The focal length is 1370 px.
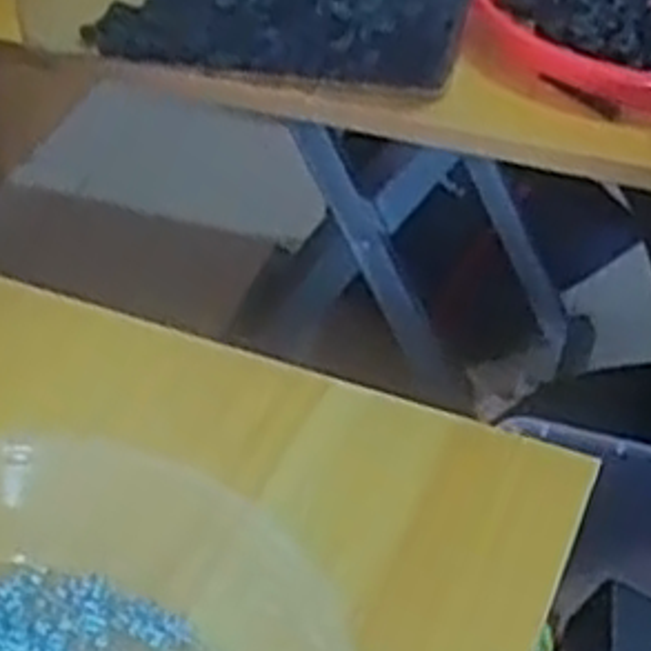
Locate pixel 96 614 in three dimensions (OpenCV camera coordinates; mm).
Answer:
(-71, 89, 424)

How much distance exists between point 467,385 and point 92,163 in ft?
1.77

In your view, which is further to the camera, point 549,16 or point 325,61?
point 549,16

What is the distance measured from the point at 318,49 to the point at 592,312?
0.64 metres

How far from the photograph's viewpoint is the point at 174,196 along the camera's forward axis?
1618 mm

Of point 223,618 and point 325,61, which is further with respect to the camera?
point 325,61

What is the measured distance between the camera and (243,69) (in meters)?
0.80

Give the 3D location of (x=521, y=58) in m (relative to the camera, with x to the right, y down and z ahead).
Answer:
(0.117, -0.160, 0.827)

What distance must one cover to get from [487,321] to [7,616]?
3.183 ft

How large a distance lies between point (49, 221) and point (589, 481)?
1.15 meters

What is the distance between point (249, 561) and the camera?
41.3cm

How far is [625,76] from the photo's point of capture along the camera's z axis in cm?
78.8

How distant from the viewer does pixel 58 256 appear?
1.58m

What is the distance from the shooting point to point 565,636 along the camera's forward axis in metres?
0.83

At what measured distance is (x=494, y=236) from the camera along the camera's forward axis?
128.8 cm

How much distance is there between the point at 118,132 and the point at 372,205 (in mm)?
621

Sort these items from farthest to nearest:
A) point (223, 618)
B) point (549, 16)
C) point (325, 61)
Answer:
point (549, 16) → point (325, 61) → point (223, 618)

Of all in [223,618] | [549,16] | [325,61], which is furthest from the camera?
[549,16]

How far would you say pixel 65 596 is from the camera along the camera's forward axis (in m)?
0.43

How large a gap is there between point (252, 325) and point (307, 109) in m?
0.65

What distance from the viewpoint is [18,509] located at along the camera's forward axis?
42.5 cm

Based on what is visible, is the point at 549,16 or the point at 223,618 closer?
the point at 223,618

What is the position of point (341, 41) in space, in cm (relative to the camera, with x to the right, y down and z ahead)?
(0.9, -16.4, 79.9)
